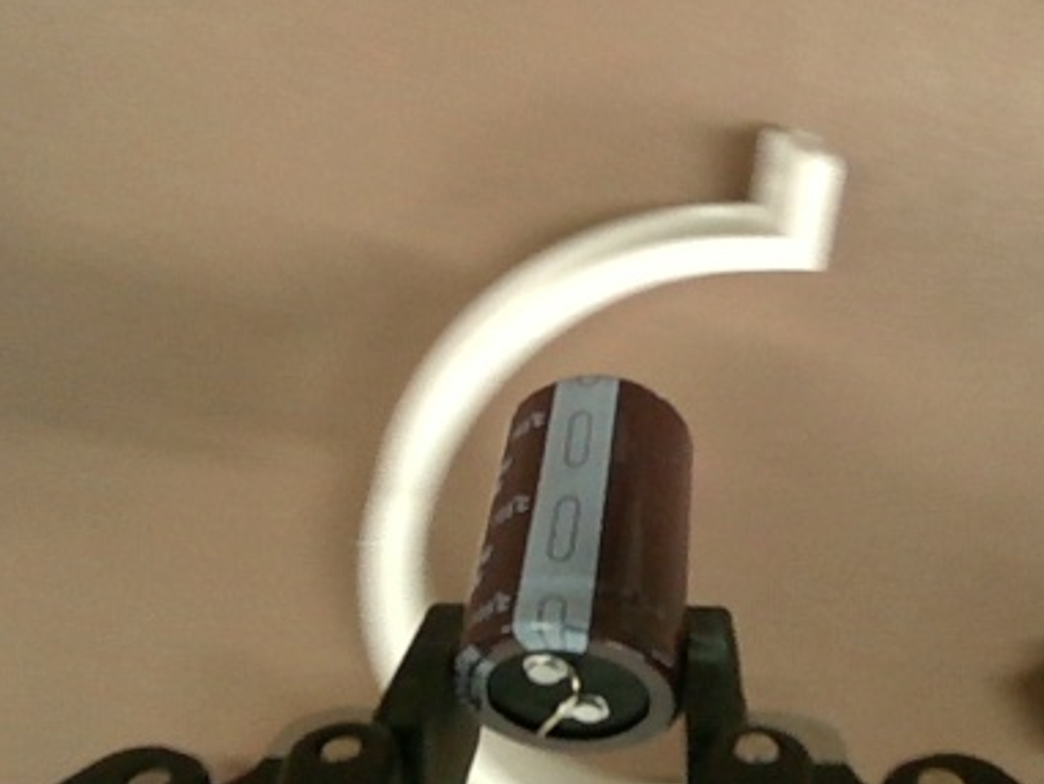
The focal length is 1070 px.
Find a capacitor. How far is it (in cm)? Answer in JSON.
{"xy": [568, 662], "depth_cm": 13.2}
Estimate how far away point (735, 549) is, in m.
0.27
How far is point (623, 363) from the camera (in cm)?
24.8
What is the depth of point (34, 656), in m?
0.24
